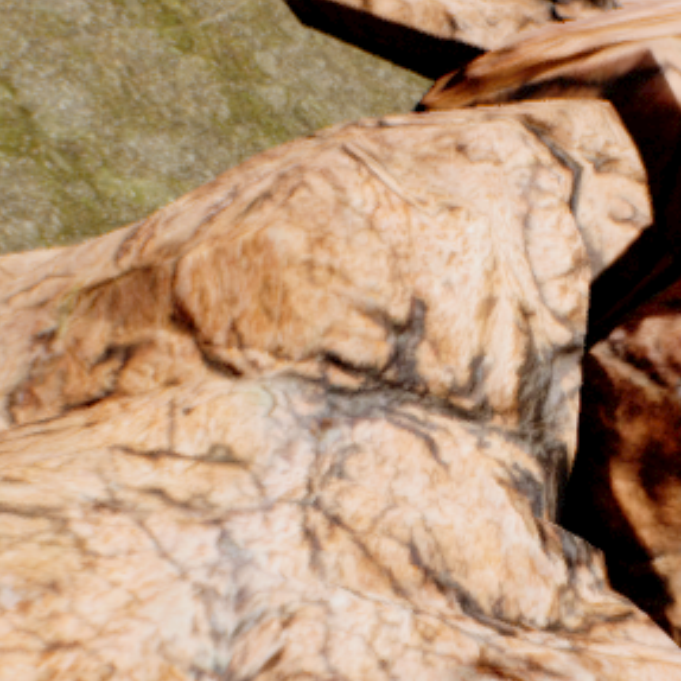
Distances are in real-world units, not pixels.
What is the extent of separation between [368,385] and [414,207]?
185cm

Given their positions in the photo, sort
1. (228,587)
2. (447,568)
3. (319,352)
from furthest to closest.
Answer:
1. (319,352)
2. (447,568)
3. (228,587)

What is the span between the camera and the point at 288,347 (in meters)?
6.51

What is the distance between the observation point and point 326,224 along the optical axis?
661 cm

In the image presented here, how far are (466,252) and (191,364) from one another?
2.54 m

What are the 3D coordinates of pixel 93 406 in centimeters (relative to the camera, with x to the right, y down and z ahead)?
(-190, 58, 665)

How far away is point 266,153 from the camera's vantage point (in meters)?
10.3

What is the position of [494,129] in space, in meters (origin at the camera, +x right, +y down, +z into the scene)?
(1.68, -2.22, 8.14)

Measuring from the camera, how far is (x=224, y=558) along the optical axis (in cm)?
474

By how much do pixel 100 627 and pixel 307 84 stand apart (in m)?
9.82

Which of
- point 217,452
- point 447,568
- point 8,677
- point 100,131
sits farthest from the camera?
point 100,131

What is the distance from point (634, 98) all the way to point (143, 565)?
8247 millimetres

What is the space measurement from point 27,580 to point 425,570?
2420 mm

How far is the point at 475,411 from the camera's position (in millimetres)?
6405

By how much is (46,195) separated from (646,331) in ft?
23.4

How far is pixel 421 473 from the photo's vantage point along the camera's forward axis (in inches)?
234

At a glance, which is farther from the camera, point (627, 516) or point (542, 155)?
point (542, 155)

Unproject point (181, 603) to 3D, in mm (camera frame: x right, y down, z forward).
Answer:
(-832, 1457, 4305)

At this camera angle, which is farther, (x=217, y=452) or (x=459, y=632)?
(x=217, y=452)

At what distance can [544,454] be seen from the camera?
629 centimetres

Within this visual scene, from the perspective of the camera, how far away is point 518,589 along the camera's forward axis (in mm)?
5470

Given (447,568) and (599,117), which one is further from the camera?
(599,117)

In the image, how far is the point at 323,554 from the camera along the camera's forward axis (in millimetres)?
4970
